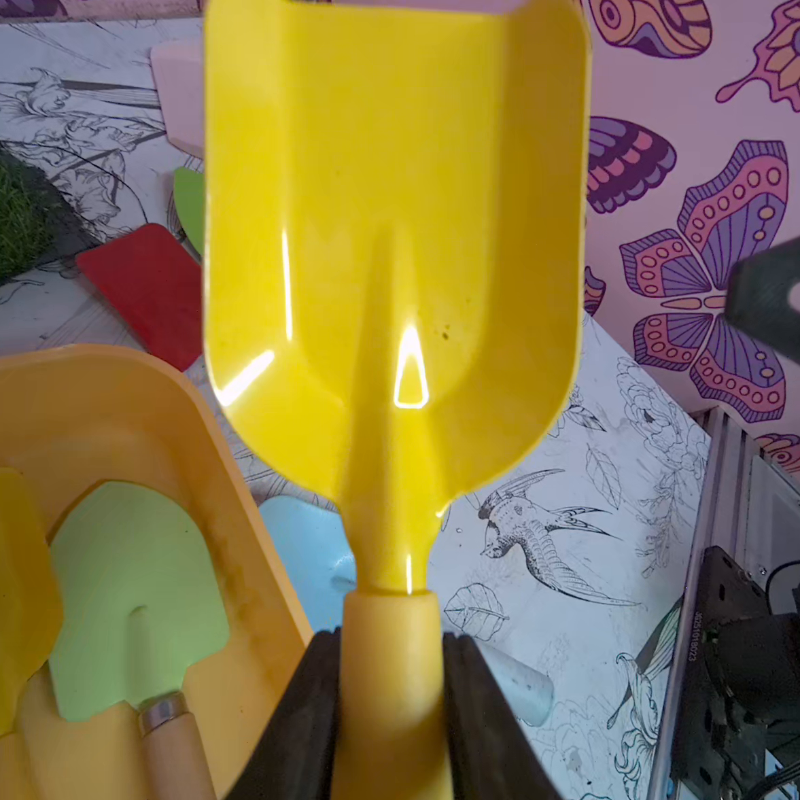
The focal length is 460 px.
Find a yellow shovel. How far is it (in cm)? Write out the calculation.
Location: (394, 246)
Endpoints: (221, 406), (563, 408)
Size in pixels = √((563 - 221)² + (408 - 406)²) = 342 px
Physical size ≈ 6.3 cm
Depth = focal length · physical size / size in pixels = 460 · 6.3 / 342 = 8.5 cm
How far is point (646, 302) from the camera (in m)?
0.540
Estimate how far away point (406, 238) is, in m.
0.093
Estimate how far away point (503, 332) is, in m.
0.094
